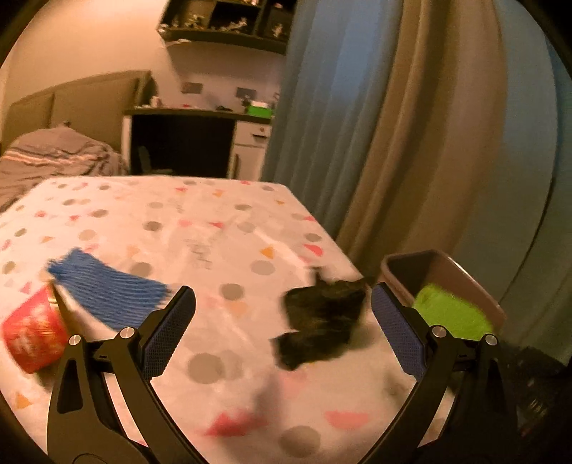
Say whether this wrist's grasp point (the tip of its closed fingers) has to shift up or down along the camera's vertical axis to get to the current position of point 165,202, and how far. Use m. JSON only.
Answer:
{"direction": "up", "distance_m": 0.084}

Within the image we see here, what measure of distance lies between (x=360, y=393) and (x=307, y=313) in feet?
0.326

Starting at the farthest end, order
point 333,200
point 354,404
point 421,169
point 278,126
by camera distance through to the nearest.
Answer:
point 278,126
point 333,200
point 421,169
point 354,404

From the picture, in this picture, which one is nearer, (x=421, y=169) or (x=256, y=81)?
(x=421, y=169)

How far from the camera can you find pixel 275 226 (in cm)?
39.1

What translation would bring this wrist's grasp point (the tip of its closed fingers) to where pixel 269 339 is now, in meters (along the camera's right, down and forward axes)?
(-0.013, 0.074, 0.062)

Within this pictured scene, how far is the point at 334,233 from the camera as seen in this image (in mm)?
614

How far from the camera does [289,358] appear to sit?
0.177 m

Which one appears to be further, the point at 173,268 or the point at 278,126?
the point at 278,126

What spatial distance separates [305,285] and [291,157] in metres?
0.766

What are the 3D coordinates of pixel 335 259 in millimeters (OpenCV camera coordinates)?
(84, 51, 338)

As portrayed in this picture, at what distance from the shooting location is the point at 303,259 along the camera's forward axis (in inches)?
12.65

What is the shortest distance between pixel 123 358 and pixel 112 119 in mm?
1711

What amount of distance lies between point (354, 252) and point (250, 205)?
27.5 cm

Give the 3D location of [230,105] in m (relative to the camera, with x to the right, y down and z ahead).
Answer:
(-0.436, -1.020, 1.568)

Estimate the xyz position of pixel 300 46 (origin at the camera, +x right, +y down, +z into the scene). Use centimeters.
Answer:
(9.4, -94.9, 84.6)

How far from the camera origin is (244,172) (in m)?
1.337

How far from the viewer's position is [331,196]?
24.15 inches

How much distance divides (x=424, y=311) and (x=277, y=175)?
101.6cm

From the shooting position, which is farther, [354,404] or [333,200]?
[333,200]

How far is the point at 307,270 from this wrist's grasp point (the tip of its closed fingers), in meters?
0.176

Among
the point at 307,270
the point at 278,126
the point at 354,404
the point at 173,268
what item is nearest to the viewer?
the point at 354,404

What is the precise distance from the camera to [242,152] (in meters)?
1.265

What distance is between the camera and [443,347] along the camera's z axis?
5.2 cm

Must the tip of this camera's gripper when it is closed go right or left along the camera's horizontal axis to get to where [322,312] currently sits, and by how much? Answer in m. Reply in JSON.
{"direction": "right", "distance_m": 0.038}

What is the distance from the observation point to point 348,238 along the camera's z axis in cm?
55.4

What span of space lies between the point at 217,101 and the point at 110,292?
5.831 ft
